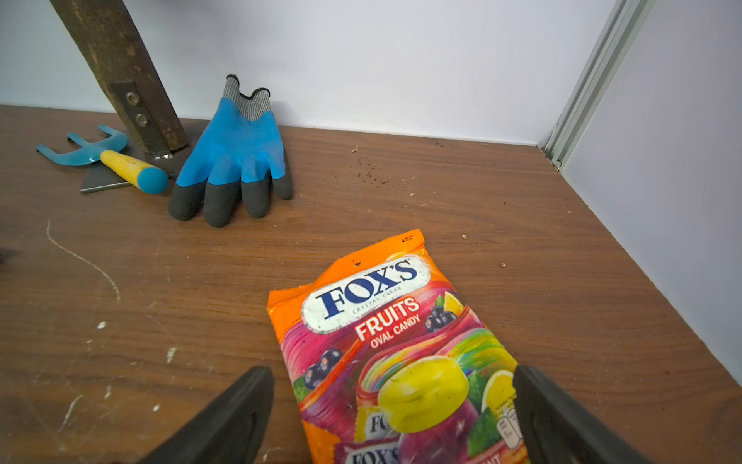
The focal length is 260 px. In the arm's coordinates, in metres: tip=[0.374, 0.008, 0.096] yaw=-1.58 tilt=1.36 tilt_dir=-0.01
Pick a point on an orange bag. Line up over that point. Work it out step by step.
Orange bag: pixel (400, 368)
Where the gripper would land: (380, 435)
Error right in the image ≈ 0.012 m
Error up in the image ≈ 0.031 m
Image right, in the arm's axes = (cos(yaw), sin(yaw)) = (cos(-1.58), sin(-1.58)) = (-0.009, -1.000)
Image up, in the arm's axes = (-sin(yaw), cos(yaw)) = (1.000, -0.009)
Move = error right × image right + error up × image up = 0.012 × (-0.009, -1.000) + 0.031 × (1.000, -0.009) = (0.031, -0.012) m
Goal = tip + move = (0.374, 0.008) + (0.031, -0.012) = (0.405, -0.004) m
Distance to move = √(0.031² + (-0.012)²) = 0.033 m
Lined up before moving (within 0.02 m)? 0.033 ≥ 0.02, so no
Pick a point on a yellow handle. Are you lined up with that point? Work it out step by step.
Yellow handle: pixel (148, 178)
Where the gripper would land: (380, 435)
Error right in the image ≈ -0.237 m
Error up in the image ≈ 0.189 m
Image right, in the arm's axes = (cos(yaw), sin(yaw)) = (cos(-1.58), sin(-1.58)) = (-0.009, -1.000)
Image up, in the arm's axes = (-sin(yaw), cos(yaw)) = (1.000, -0.009)
Move = error right × image right + error up × image up = -0.237 × (-0.009, -1.000) + 0.189 × (1.000, -0.009) = (0.191, 0.235) m
Goal = tip + move = (0.374, 0.008) + (0.191, 0.235) = (0.565, 0.243) m
Distance to move = √(0.191² + 0.235²) = 0.303 m
Lined up (within 0.02 m)? 0.303 ≥ 0.02, so no
